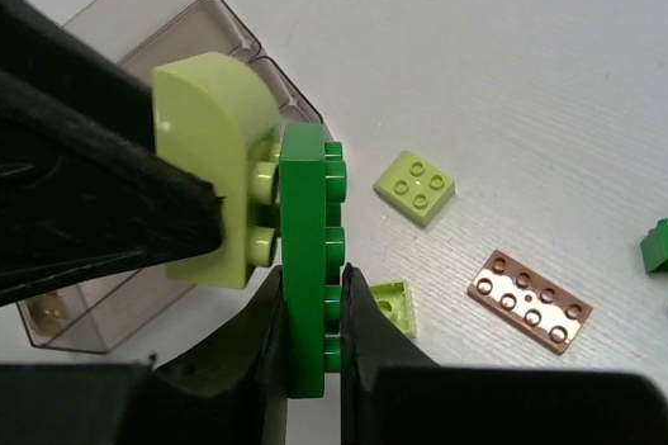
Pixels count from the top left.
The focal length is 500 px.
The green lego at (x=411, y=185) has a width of 0.044 metres.
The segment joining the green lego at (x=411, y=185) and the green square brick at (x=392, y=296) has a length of 0.072 metres.
